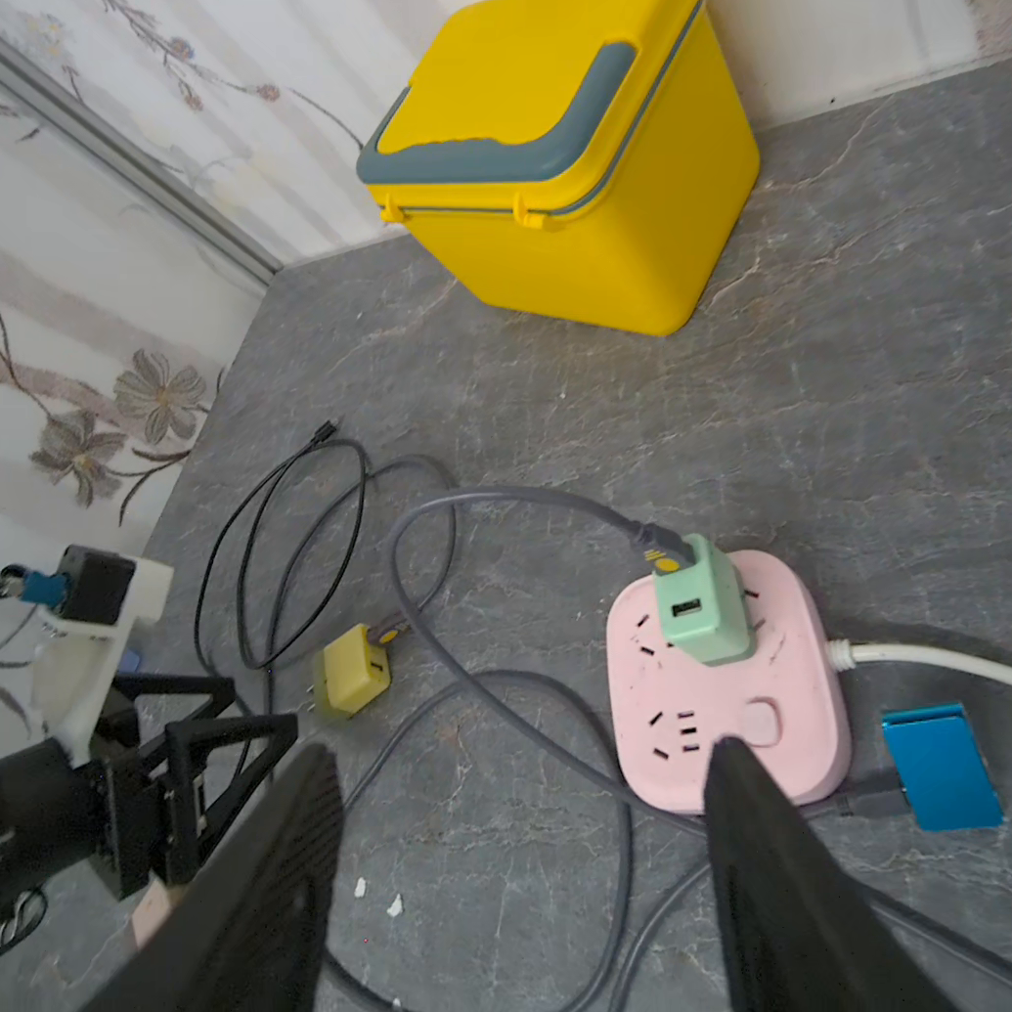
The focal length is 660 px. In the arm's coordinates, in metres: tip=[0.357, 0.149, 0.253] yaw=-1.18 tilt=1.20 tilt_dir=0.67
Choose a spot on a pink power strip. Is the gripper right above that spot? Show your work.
Pink power strip: at (725, 705)
Where the gripper would land: (876, 891)
Offset right in the image ≈ -0.035 m
Offset up in the image ≈ 0.062 m
Image right, in the arm's axes = (cos(yaw), sin(yaw)) = (cos(-1.18), sin(-1.18)) = (0.381, -0.925)
Image up, in the arm's axes = (-sin(yaw), cos(yaw)) = (0.925, 0.381)
Move = offset right · image right + offset up · image up = -0.035 · (0.381, -0.925) + 0.062 · (0.925, 0.381) = (0.044, 0.056) m
Target = tip + move = (0.357, 0.149) + (0.044, 0.056) = (0.401, 0.205) m
Distance to move = √(0.044² + 0.056²) = 0.071 m
Lined up (within 0.02 m)? 0.071 ≥ 0.02, so no
